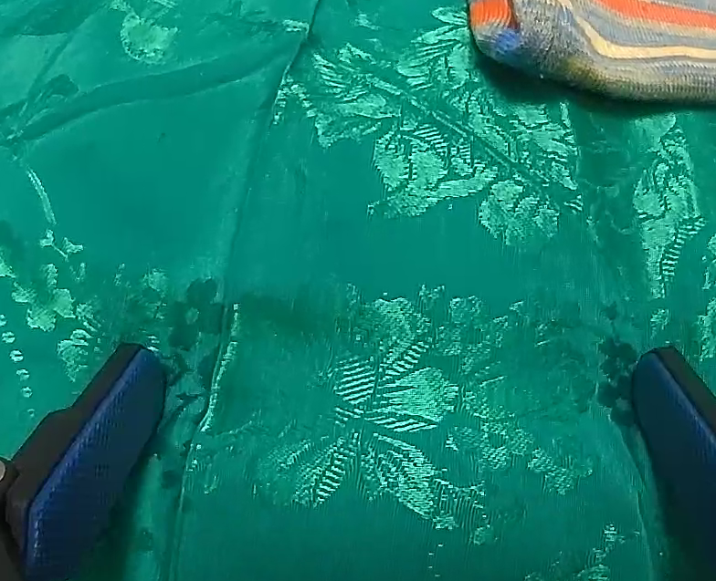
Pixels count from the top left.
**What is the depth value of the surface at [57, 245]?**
0.112m.

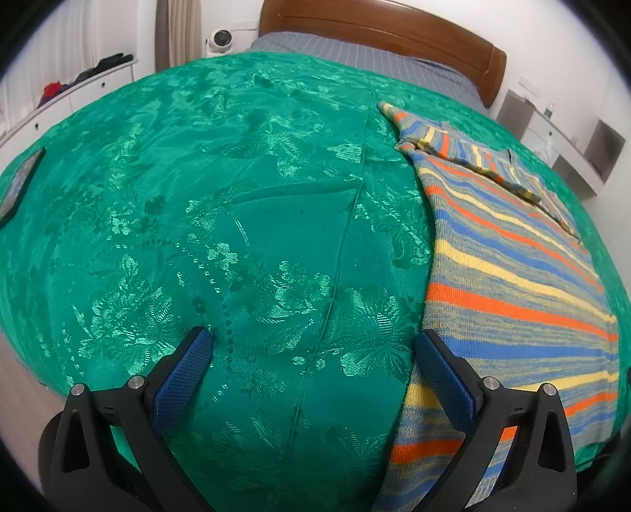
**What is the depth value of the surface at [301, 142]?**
0.185m.

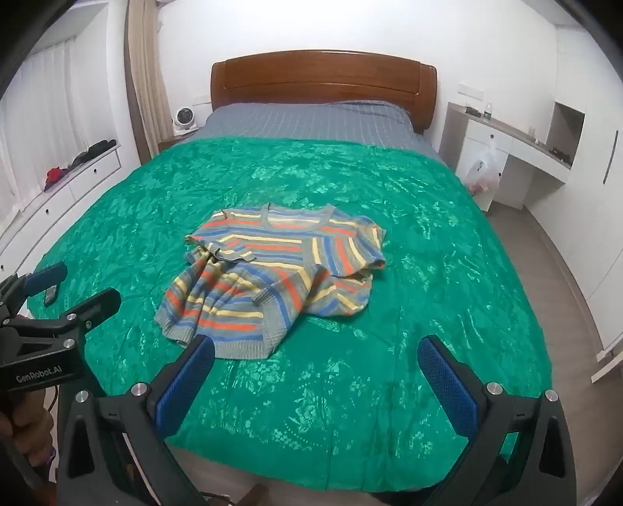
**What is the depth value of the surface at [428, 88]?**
1.315m.

